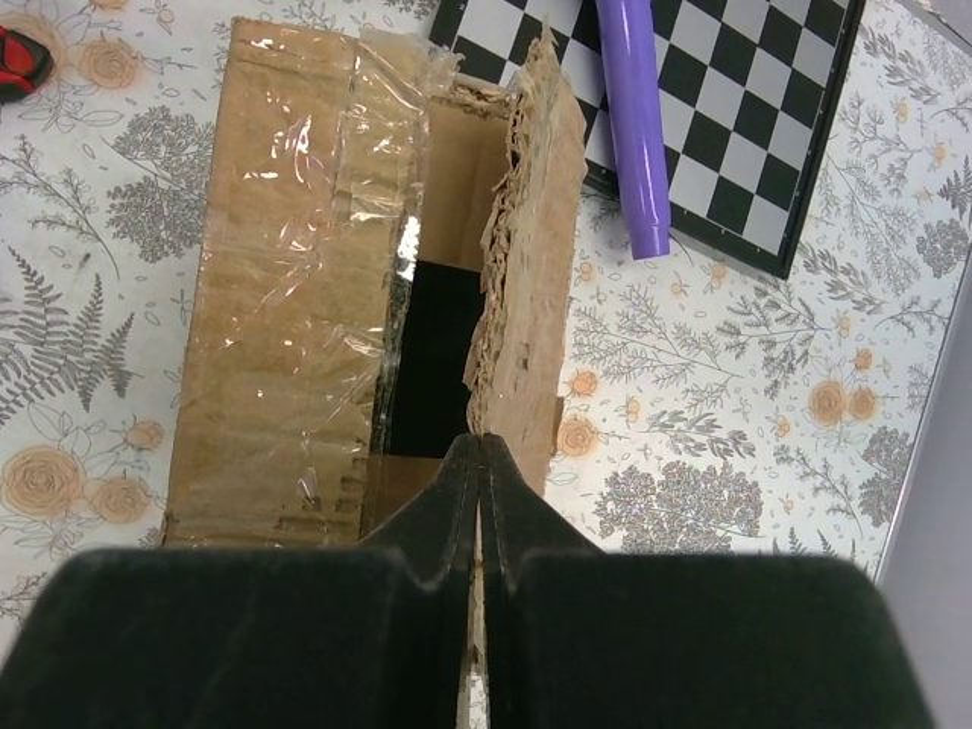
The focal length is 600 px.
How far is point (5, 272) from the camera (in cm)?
32.2
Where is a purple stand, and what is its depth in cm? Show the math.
Pixel: (626, 23)
Opposite edges: (612, 130), (661, 125)
Span in the image = sqrt((661 - 612)^2 + (130 - 125)^2) = 49 px
Real span ≈ 3.1 cm
Distance = focal length * real span / span in the image = 600 * 3.1 / 49 = 38.0 cm
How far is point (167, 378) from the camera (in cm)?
34.9
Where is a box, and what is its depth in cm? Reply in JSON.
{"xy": [397, 196], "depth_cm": 16.2}
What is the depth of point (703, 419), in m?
0.468
